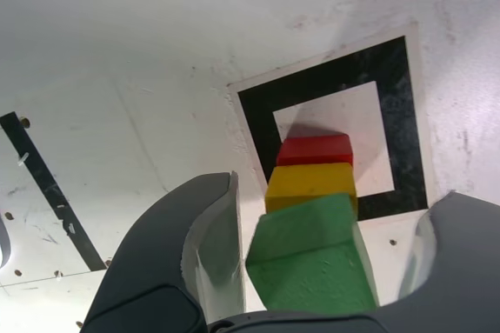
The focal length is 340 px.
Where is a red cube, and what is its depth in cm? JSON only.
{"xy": [333, 148], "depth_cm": 19.0}
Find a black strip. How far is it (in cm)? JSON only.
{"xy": [16, 132], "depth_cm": 26.8}
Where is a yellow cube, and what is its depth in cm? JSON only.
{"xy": [294, 184], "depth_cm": 16.4}
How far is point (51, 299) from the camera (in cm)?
35.4
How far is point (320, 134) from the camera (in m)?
0.214
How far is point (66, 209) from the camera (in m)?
0.292
